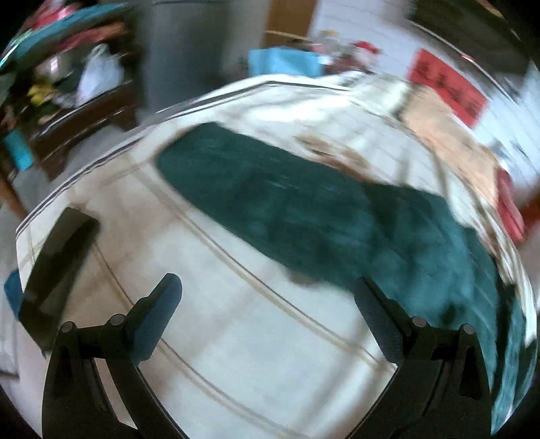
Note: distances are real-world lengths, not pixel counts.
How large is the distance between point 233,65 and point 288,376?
174.4 cm

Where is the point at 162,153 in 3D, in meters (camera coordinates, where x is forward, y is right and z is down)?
(0.216, -0.124, -0.081)

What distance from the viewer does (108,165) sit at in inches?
8.44

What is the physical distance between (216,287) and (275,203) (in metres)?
0.093

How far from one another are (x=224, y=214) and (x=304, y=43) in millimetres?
1079

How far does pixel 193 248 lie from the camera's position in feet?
0.588

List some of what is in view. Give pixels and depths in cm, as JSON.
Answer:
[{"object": "cream bedspread", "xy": [236, 320], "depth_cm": 15.0}]

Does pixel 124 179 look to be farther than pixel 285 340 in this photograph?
Yes

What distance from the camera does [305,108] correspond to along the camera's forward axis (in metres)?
0.374

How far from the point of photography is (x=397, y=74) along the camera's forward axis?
76.0 cm

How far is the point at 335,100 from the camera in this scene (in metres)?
0.451

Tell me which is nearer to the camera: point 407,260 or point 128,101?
point 407,260

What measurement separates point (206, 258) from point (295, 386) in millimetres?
133

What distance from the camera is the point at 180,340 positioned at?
0.131 meters

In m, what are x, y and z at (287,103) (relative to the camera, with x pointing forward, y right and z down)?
(0.368, 0.041, -0.237)

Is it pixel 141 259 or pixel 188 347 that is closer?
pixel 188 347

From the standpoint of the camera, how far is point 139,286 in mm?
147

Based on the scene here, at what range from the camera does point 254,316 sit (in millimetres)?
155
